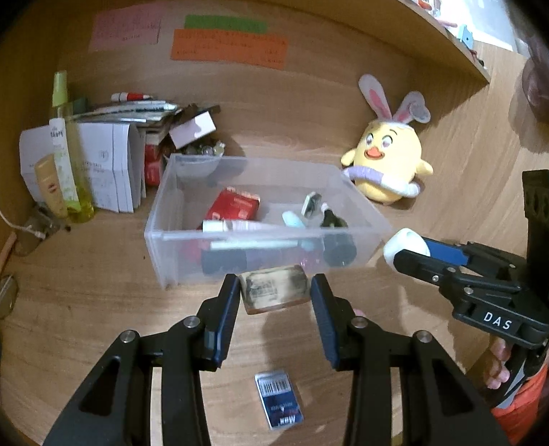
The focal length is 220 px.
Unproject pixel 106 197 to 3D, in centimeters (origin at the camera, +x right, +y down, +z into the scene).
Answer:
(-24.5, -3.8, 25.3)

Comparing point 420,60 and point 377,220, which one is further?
point 420,60

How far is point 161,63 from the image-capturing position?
0.911 feet

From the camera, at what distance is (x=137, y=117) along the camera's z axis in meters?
0.225

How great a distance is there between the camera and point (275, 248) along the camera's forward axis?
207 millimetres

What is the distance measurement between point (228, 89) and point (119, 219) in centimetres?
28.8

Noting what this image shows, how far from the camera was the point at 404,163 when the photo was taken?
0.360 meters

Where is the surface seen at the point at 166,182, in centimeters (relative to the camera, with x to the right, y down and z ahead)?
(-11.7, -4.4, 21.8)

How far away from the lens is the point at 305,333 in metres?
0.196

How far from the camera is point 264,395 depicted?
0.446 ft

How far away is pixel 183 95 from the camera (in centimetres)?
33.0

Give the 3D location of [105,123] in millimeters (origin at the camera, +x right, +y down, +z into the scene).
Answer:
(-209, -122, 193)

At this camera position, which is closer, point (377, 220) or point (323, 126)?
point (377, 220)

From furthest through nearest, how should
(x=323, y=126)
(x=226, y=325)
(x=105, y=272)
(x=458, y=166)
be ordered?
1. (x=323, y=126)
2. (x=458, y=166)
3. (x=105, y=272)
4. (x=226, y=325)

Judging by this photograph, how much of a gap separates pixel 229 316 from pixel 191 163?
250 mm

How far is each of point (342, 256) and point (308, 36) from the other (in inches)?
15.63

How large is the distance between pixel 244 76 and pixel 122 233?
1.084 ft

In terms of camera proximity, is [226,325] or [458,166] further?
[458,166]

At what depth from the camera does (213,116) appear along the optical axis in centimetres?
37.4

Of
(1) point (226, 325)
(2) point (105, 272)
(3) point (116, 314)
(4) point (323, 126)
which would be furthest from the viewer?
(4) point (323, 126)

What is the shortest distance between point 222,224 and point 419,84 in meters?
0.533

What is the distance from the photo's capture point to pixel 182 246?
172mm

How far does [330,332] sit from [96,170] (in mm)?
329
